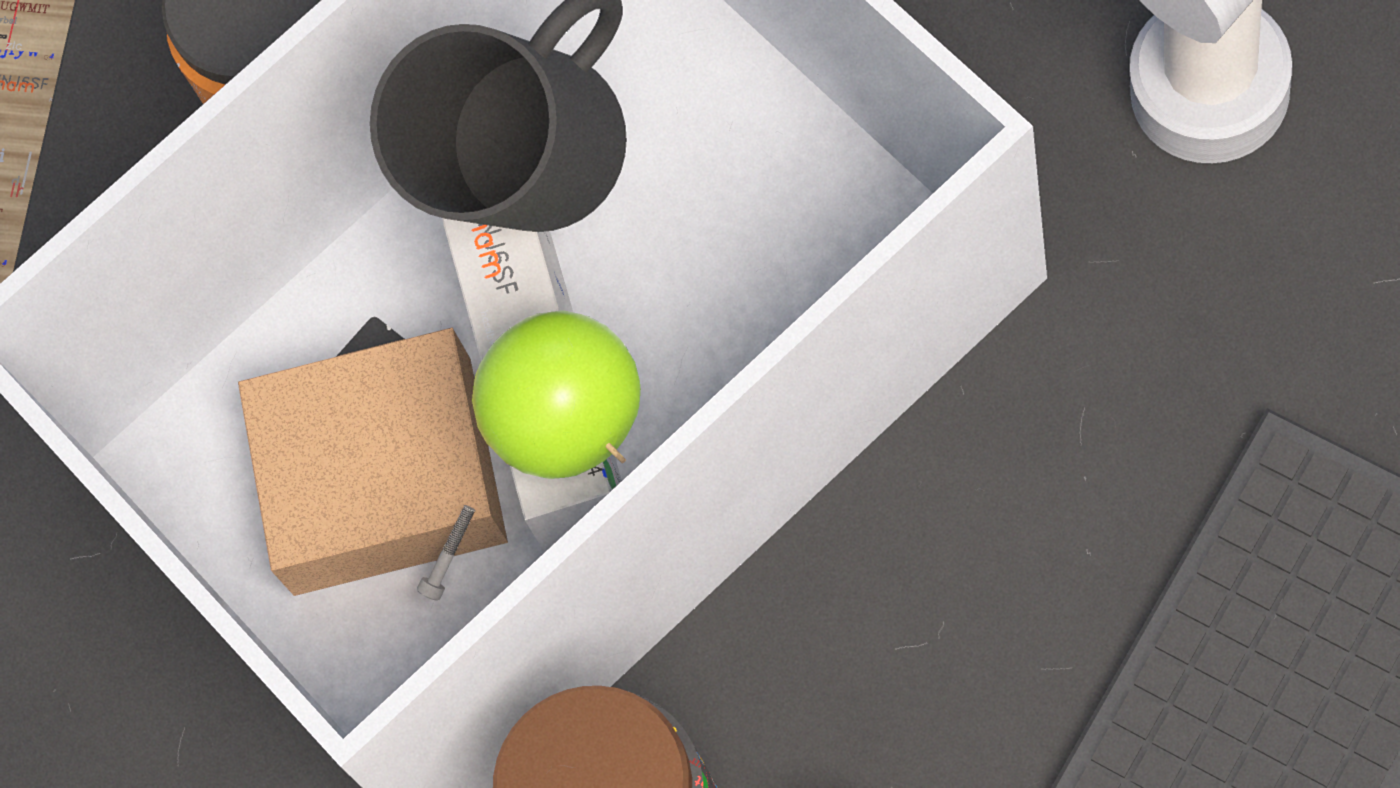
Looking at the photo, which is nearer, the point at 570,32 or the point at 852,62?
the point at 852,62

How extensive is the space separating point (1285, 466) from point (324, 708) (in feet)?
1.444

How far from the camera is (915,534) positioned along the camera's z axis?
1.463 meters

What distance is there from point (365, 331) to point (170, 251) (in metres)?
0.120

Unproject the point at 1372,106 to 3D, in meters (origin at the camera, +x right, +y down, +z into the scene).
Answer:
(0.308, -0.132, 1.502)

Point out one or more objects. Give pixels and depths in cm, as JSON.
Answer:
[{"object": "bolt", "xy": [446, 556], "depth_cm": 144.1}]

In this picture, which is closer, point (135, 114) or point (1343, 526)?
point (1343, 526)

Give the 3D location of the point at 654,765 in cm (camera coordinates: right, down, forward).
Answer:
(-1.8, 14.7, 129.4)

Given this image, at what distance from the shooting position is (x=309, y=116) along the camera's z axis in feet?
4.745

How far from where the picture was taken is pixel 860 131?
152.9 centimetres

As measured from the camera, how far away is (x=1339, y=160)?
149.5cm

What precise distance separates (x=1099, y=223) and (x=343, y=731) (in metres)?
0.413

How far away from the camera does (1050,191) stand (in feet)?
4.952

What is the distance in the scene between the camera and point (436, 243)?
153.9 centimetres

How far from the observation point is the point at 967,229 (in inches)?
53.89

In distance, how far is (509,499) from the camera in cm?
149.1

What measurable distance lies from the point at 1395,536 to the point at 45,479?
61.7cm
